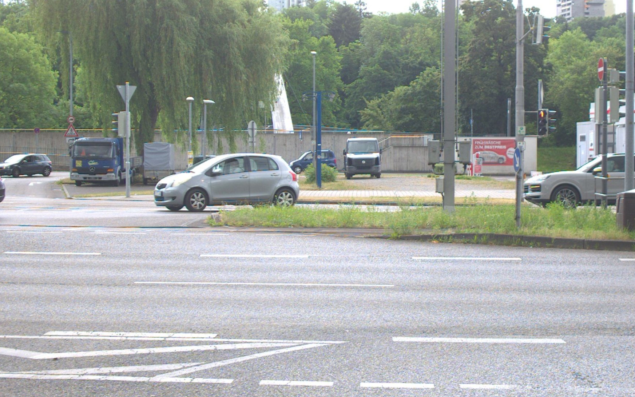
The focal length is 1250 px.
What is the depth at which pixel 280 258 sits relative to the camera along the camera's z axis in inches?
707

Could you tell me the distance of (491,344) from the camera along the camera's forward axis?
35.3 ft

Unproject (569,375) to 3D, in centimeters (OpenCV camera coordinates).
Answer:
(185, 129, 918)

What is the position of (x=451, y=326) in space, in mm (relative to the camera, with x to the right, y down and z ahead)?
(1264, 1197, 11772)

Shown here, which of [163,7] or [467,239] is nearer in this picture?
[467,239]

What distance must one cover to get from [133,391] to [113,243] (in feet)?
39.0

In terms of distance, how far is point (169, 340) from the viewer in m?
10.7

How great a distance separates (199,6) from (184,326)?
5894 centimetres

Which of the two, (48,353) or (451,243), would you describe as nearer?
(48,353)

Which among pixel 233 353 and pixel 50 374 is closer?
pixel 50 374

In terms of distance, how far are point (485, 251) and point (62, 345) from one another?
990 centimetres

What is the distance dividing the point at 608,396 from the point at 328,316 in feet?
14.0

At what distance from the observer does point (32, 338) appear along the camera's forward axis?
1067 centimetres

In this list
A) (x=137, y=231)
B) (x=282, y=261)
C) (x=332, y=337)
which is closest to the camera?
(x=332, y=337)

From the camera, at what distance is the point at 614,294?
14.3 metres

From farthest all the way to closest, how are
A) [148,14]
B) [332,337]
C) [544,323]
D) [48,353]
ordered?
[148,14], [544,323], [332,337], [48,353]

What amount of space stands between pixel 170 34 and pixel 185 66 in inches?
85.8

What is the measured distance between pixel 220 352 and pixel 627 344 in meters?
3.52

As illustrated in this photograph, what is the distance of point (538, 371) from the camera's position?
9369 millimetres

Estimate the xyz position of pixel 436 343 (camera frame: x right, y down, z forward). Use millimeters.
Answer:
(1026, 1243, 10790)

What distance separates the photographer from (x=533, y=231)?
20.1 metres

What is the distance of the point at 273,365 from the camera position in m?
9.53

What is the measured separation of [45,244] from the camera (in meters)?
19.7
